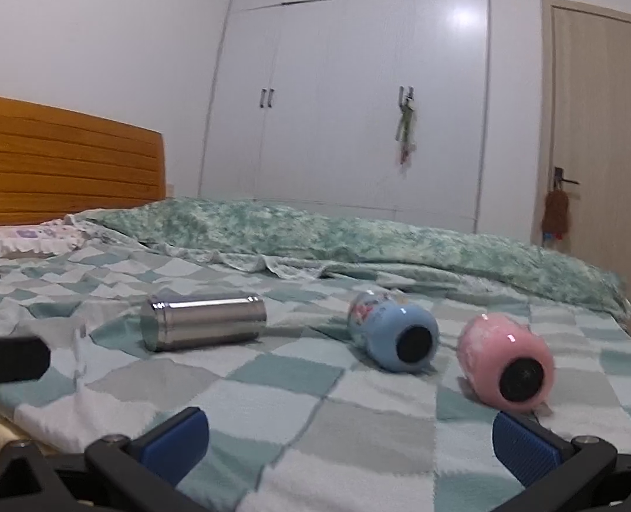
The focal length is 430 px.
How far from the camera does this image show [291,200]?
2.55m

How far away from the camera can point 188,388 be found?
0.36m

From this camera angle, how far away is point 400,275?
1065 millimetres

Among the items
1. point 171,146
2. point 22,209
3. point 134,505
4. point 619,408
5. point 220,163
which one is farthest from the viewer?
point 220,163

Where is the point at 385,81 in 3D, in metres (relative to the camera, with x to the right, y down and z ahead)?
(0.375, -1.001, 2.321)

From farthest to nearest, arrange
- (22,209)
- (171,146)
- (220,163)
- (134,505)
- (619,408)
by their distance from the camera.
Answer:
(220,163) > (171,146) > (22,209) > (619,408) > (134,505)

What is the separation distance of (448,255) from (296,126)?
5.609 ft

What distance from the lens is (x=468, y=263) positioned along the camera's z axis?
1.04 metres

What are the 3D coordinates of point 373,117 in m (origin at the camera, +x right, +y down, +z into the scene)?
(0.312, -0.781, 2.351)

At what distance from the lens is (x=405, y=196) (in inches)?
90.43

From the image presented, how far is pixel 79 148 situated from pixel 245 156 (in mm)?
1114

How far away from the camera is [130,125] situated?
209.0 centimetres

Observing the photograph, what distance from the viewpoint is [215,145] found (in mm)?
2754

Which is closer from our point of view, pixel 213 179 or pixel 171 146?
pixel 171 146

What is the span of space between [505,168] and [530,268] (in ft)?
4.14

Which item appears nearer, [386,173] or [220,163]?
[386,173]

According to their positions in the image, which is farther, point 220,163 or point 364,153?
point 220,163

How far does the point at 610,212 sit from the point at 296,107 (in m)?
1.86

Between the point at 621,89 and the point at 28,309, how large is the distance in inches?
103.04

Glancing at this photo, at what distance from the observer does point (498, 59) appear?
2077mm

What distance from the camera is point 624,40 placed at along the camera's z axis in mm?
1784

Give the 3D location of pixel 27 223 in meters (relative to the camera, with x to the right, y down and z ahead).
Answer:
(-1.184, -0.168, 1.509)

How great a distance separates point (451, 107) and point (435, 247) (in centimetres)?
140.0
